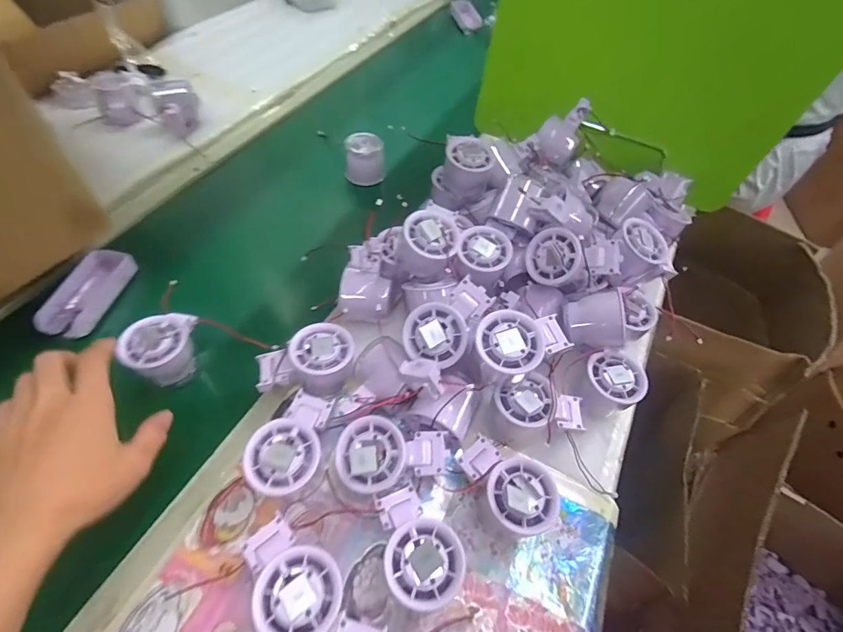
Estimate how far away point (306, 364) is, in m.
0.390
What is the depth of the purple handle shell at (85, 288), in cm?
48.3
